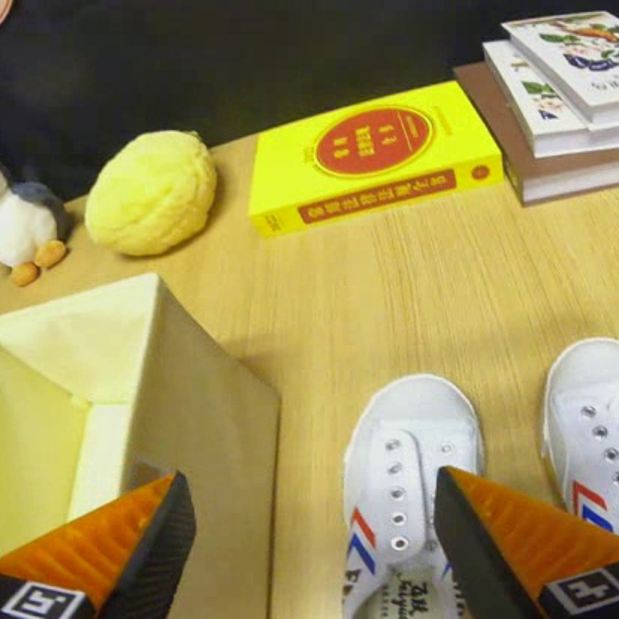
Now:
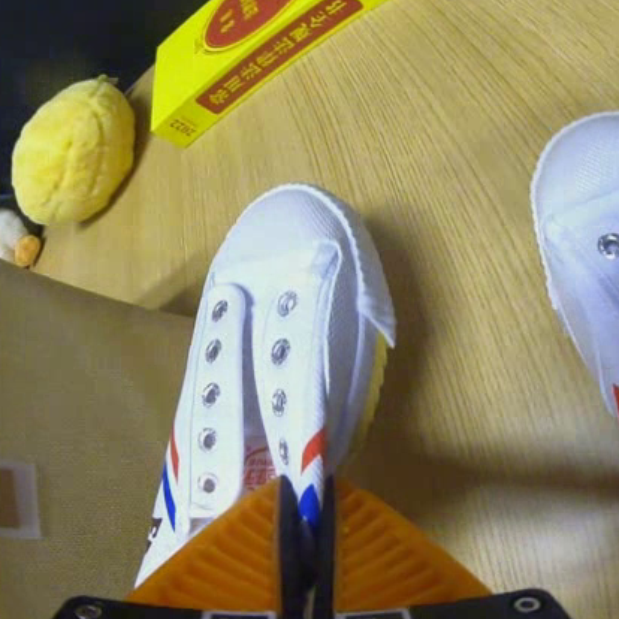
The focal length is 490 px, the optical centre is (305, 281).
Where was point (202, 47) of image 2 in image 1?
[311, 159]
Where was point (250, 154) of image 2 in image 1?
[330, 271]
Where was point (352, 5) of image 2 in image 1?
[449, 183]
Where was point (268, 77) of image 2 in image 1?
[361, 212]
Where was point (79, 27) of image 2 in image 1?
[188, 74]
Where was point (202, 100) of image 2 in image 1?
[301, 210]
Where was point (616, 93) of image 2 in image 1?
[613, 324]
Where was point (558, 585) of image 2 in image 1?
hidden
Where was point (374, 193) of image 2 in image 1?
[432, 341]
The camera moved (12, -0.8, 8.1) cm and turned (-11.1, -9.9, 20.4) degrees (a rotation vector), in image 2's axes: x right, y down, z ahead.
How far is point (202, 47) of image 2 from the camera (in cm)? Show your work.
Match in image 1: (311, 159)
Lens distortion: too large to triangulate
Estimated depth ≈ 41.0 cm
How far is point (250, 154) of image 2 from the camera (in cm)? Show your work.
Match in image 1: (330, 271)
Lens distortion: too large to triangulate
Estimated depth ≈ 36.5 cm
